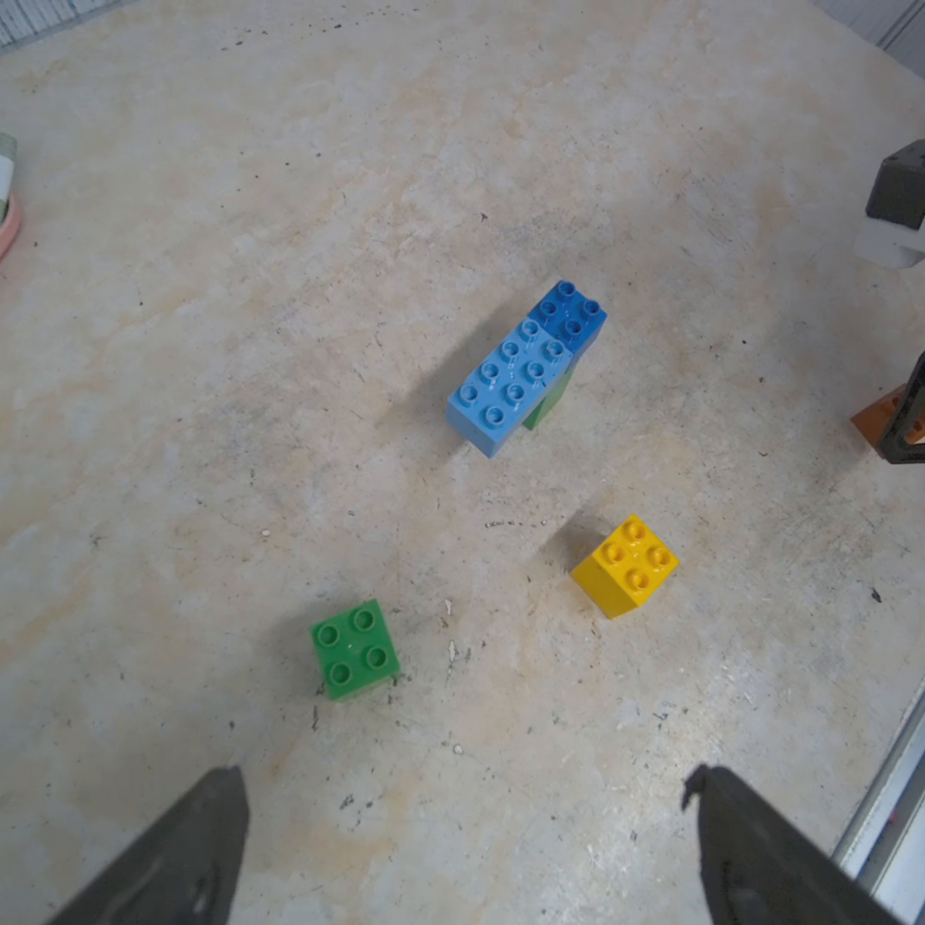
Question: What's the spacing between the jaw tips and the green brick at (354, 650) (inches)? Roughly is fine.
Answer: 5 inches

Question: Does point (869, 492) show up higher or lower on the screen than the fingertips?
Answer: Higher

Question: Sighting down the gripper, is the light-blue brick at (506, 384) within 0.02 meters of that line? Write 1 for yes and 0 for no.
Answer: 0

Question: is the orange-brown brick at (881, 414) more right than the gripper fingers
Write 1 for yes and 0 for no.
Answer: 1

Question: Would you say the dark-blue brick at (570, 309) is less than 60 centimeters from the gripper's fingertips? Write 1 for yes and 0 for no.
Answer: 1

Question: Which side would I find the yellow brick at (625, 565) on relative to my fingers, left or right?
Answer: Right

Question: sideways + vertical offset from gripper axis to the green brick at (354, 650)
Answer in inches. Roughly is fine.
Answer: Left 2 inches, then down 3 inches

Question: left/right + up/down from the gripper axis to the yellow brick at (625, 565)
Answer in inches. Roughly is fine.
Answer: Right 3 inches, then down 2 inches

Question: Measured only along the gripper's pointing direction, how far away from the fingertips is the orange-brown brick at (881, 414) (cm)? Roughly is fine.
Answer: 24 centimeters

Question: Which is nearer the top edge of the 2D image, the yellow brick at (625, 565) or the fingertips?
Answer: The yellow brick at (625, 565)

